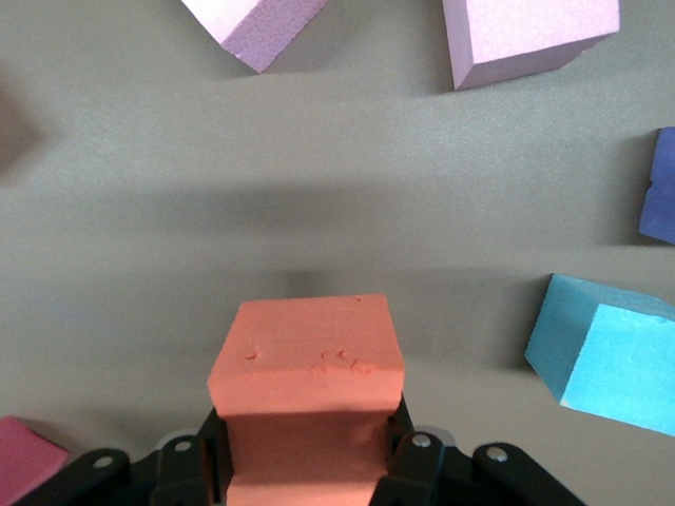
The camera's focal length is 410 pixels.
Seen from the camera, the light blue block seen at (601, 352) lies at a depth of 20 centimetres.
The z-distance from the camera to the orange block seen at (308, 364) is 13 centimetres.
The estimated depth of the spot at (182, 252) from the camera is 28 centimetres.
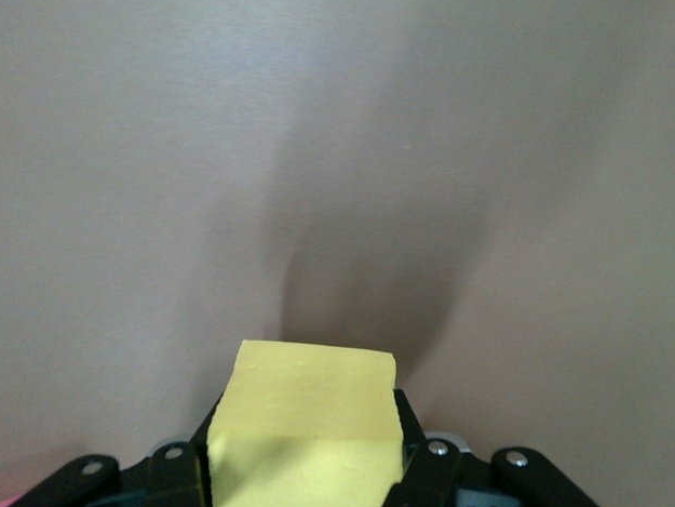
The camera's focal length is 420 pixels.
Seen from the camera, the spot at (590, 330) lies at a depth of 22 centimetres.
The z-distance from the camera to the yellow block seen at (305, 427) is 11 centimetres.
The estimated depth of the spot at (118, 332) from the camera is 20 centimetres.
